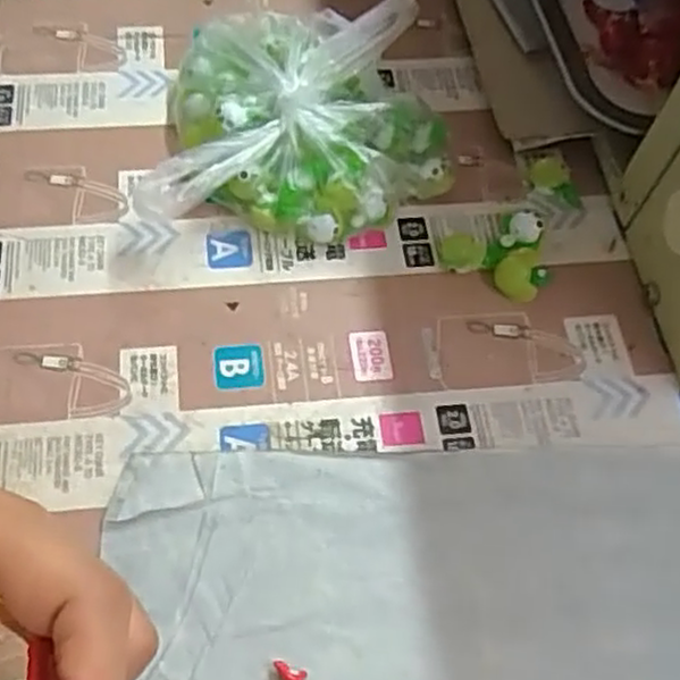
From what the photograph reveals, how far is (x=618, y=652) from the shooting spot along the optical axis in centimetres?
29.3

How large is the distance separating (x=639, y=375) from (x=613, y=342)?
0.018 m

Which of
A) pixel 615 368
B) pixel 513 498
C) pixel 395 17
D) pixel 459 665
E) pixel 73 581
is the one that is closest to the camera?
pixel 73 581

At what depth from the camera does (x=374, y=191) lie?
14.00 inches

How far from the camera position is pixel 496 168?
0.403 m

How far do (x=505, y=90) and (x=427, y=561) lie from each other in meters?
0.243

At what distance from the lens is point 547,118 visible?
395mm

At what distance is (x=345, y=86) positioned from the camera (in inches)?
15.27

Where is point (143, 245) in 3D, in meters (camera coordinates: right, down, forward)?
(-0.089, -0.042, 0.362)

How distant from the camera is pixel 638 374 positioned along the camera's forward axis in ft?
1.154

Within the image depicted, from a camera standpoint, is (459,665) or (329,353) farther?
(329,353)

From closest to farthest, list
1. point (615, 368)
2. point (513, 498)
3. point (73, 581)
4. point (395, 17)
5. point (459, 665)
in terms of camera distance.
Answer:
point (73, 581) → point (459, 665) → point (513, 498) → point (615, 368) → point (395, 17)

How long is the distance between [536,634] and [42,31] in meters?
0.370

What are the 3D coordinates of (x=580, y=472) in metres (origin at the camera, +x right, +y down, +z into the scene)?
(0.095, 0.053, 0.326)

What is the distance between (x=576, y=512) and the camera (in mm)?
317

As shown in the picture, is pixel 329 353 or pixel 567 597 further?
pixel 329 353

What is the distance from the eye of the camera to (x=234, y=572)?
0.294 metres

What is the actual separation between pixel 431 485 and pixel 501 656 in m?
0.066

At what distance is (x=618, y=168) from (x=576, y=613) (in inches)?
8.01

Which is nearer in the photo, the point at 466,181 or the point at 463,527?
the point at 463,527

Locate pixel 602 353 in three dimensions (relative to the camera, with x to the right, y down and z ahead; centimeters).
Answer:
(11.2, 0.6, 35.6)

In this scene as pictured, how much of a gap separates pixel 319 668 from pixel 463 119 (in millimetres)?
272

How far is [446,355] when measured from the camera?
1.143 feet
